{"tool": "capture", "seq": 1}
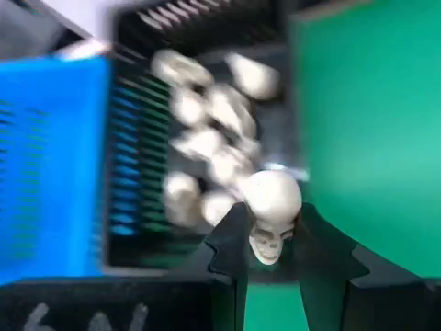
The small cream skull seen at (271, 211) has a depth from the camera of 10 cm.
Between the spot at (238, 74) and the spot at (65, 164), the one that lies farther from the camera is the spot at (65, 164).
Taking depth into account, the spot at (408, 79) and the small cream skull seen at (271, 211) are 12 cm apart.
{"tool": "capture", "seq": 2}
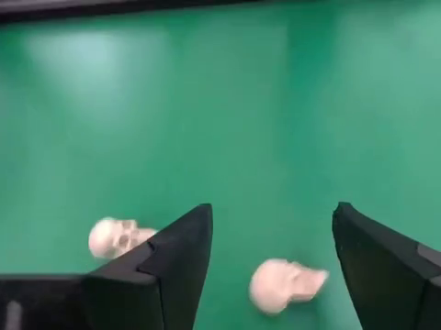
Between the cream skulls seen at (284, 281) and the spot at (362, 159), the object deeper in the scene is the spot at (362, 159).
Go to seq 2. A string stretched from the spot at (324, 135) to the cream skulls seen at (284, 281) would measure 10 cm.
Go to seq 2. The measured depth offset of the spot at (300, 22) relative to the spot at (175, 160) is 6 cm.
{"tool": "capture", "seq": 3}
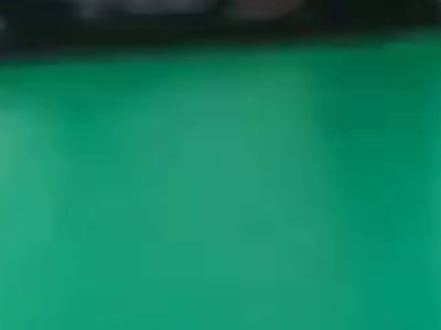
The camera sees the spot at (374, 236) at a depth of 26 cm.
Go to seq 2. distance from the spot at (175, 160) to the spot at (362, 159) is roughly 11 cm
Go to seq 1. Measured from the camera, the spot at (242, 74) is 18 cm away.
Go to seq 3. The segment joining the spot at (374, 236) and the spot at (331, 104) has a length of 6 cm.
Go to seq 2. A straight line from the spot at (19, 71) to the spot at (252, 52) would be 20 cm long.
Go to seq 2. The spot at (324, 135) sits 18 cm from the camera.
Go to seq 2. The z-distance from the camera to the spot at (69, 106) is 23 cm.
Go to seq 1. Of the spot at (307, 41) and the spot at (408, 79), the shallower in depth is the spot at (408, 79).
